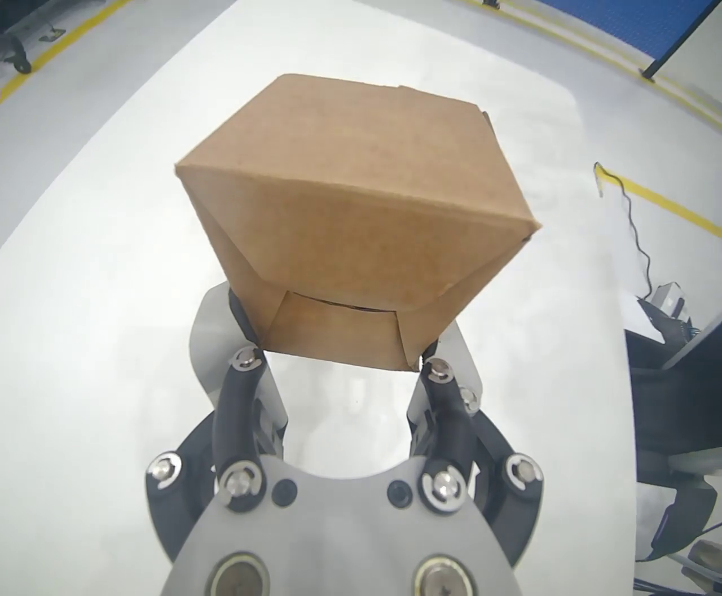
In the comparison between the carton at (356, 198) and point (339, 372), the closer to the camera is the carton at (356, 198).
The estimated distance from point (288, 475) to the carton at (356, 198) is six centimetres.
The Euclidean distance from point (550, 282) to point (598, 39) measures three hundred twenty-three centimetres.
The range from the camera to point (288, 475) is six centimetres.
